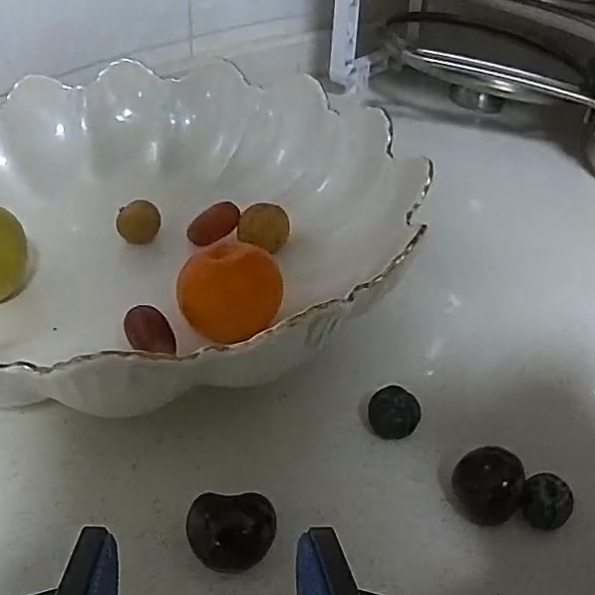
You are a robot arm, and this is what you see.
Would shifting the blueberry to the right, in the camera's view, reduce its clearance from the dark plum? No.
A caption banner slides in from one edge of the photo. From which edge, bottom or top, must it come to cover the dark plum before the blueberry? Bottom.
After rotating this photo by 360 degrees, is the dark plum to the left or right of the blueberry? Left.
